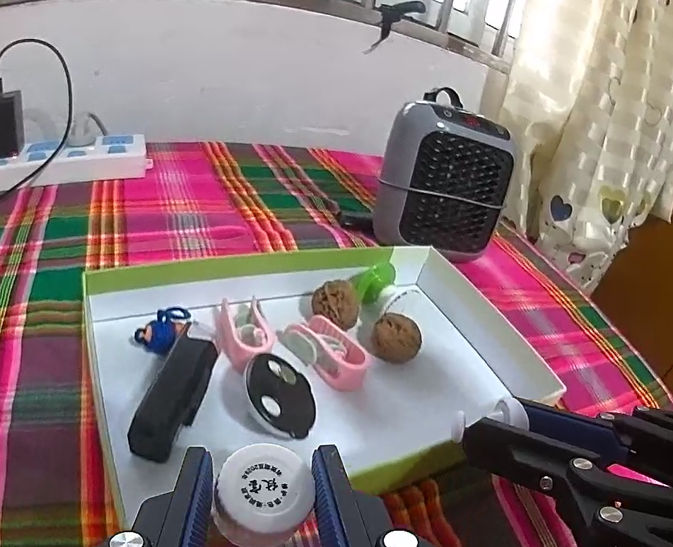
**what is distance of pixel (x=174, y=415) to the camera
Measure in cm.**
Approx. 15.6 centimetres

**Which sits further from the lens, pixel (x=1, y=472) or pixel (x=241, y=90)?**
Pixel (x=241, y=90)

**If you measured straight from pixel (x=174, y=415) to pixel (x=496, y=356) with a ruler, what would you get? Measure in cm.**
Approx. 20.7 centimetres

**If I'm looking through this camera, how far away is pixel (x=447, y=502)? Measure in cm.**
Approx. 18.3 centimetres

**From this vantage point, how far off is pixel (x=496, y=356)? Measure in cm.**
Approx. 27.3 centimetres

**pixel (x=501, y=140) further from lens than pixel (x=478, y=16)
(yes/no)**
No

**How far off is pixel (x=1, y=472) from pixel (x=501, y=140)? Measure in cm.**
Approx. 39.6 centimetres

